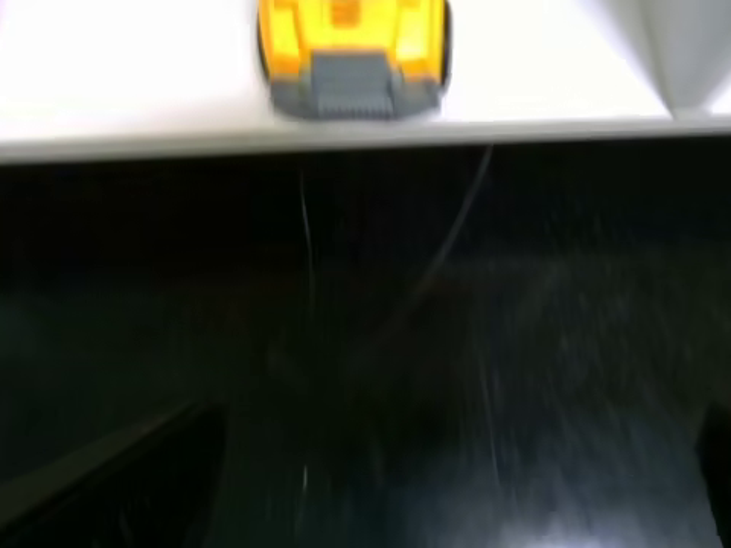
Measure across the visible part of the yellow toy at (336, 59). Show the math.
Actual size ~ 6.3 cm
Endpoints: (261, 59), (448, 59)
Apparent size = 448 - 261 = 187 px
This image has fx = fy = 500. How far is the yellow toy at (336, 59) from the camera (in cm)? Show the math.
Depth = focal length * actual size / apparent size = 500 * 6.3 / 187 = 16.8 cm
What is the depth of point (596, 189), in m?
0.292
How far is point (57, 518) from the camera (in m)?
0.062
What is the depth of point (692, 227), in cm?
28.5
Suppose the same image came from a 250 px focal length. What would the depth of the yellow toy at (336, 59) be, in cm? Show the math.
Depth = focal length * actual size / apparent size = 250 * 6.3 / 187 = 8.4 cm
